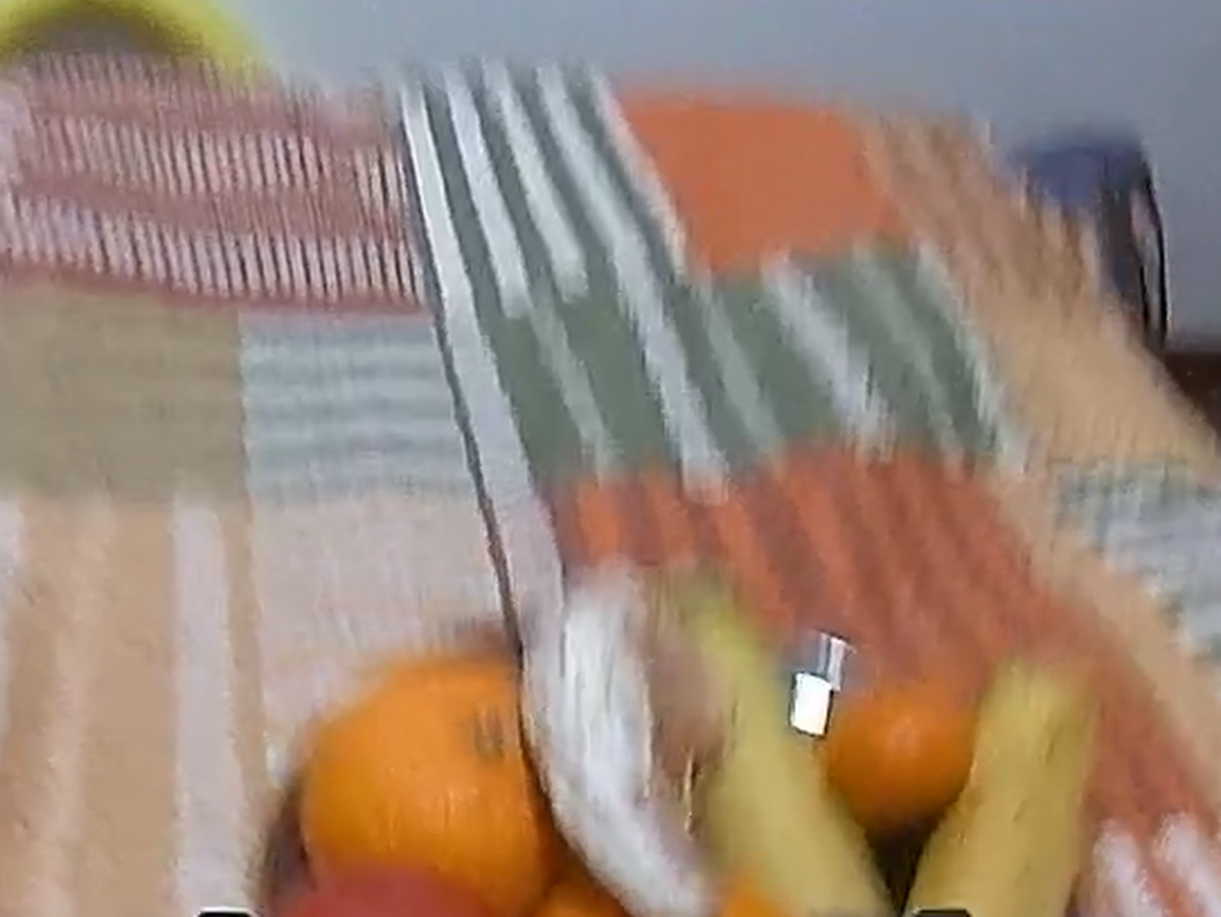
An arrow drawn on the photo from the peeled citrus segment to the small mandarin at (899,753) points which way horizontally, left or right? right
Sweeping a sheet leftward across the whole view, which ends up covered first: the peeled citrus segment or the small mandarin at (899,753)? the small mandarin
